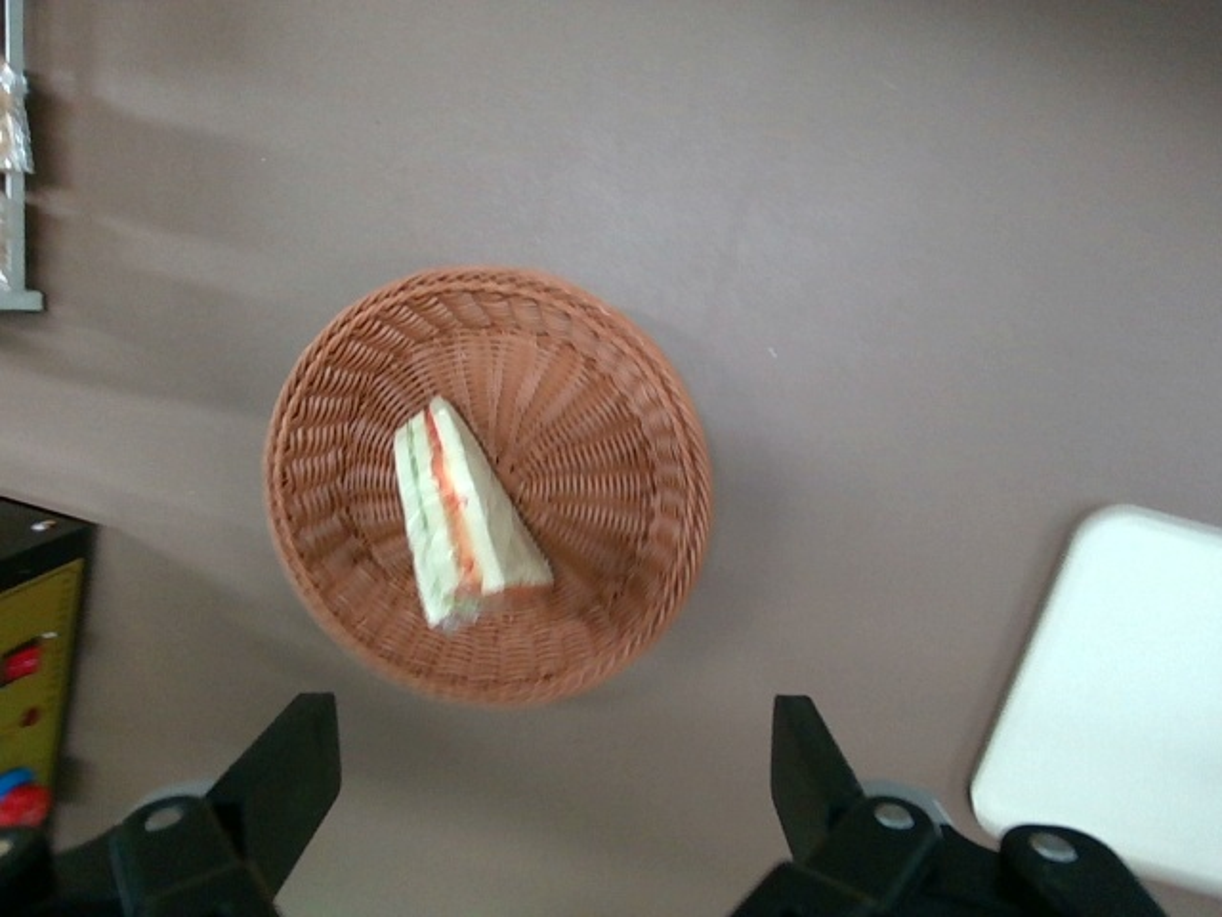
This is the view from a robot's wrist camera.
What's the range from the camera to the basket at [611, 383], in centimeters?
50.1 cm
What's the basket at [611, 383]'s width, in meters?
0.291 m
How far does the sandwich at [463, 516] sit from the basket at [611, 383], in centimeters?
13.8 cm
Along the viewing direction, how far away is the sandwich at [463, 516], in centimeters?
43.8 cm
